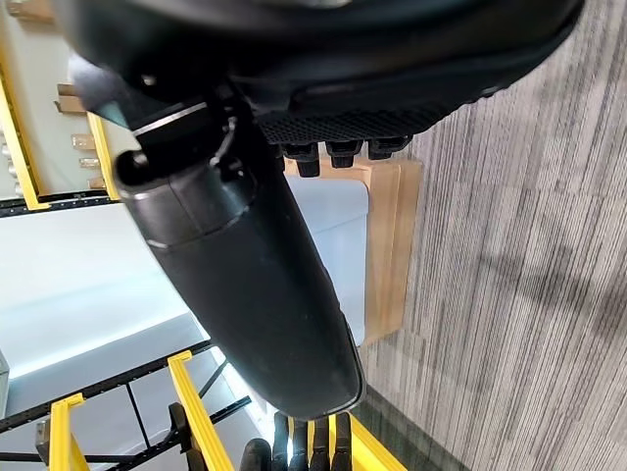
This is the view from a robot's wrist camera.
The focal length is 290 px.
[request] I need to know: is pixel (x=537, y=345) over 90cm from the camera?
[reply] No
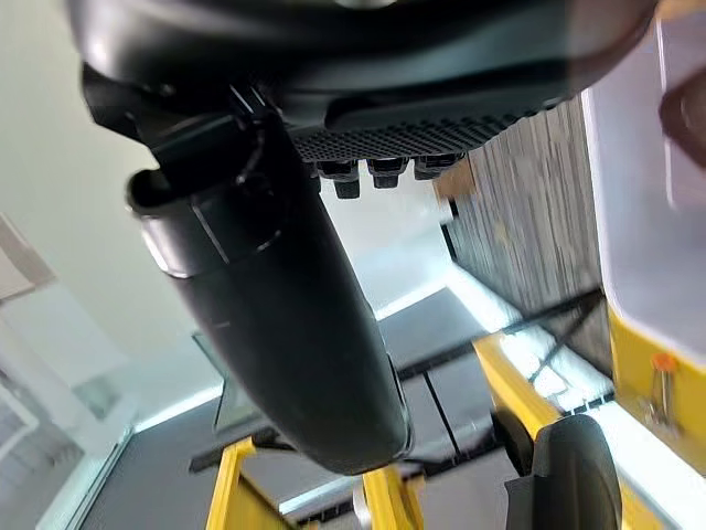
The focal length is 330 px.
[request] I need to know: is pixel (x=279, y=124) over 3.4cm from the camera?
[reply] Yes
